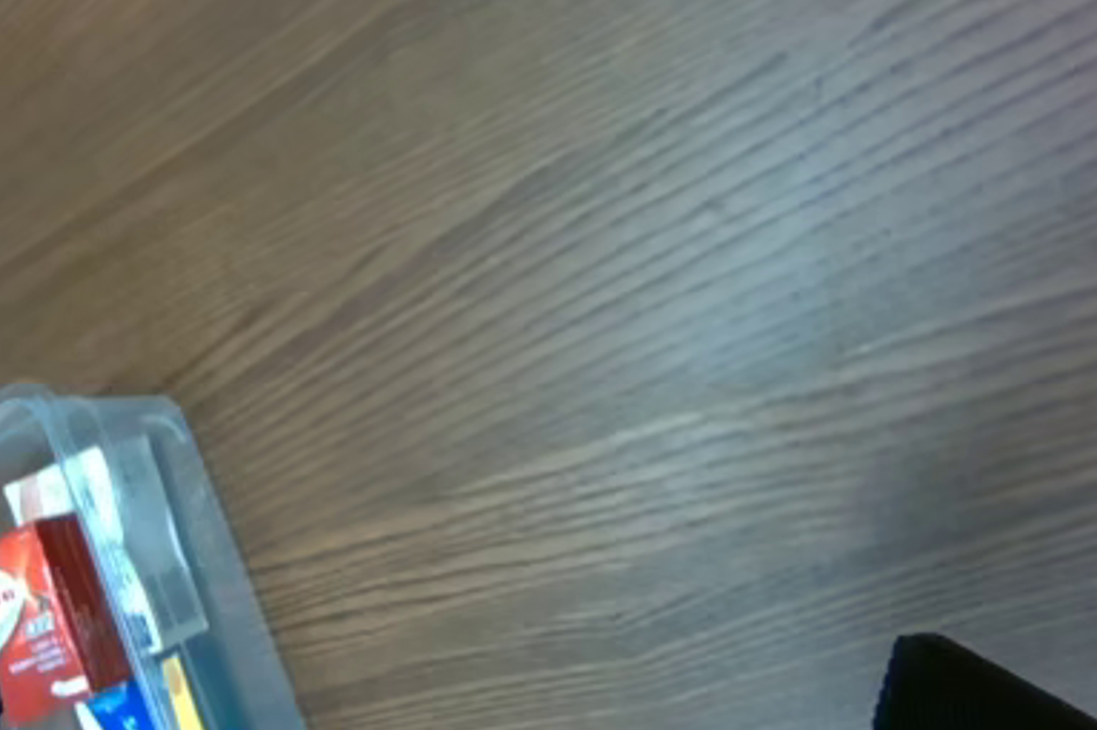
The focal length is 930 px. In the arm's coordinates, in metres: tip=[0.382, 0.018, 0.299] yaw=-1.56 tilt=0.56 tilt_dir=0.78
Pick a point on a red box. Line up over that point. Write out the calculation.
Red box: pixel (27, 573)
Where the gripper would land: (734, 406)
Offset right in the picture ≈ -0.315 m
Offset up in the picture ≈ -0.089 m
Picture right, in the arm's axes = (cos(yaw), sin(yaw)) = (cos(-1.56), sin(-1.56)) = (0.011, -1.000)
Picture up, in the arm's axes = (-sin(yaw), cos(yaw)) = (1.000, 0.011)
Move = offset right × picture right + offset up × picture up = -0.315 × (0.011, -1.000) + (-0.089) × (1.000, 0.011) = (-0.092, 0.314) m
Goal = tip + move = (0.382, 0.018) + (-0.092, 0.314) = (0.290, 0.332) m
Distance to move = √((-0.092)² + 0.314²) = 0.327 m
Lined up before moving (within 0.02 m)? 0.327 ≥ 0.02, so no
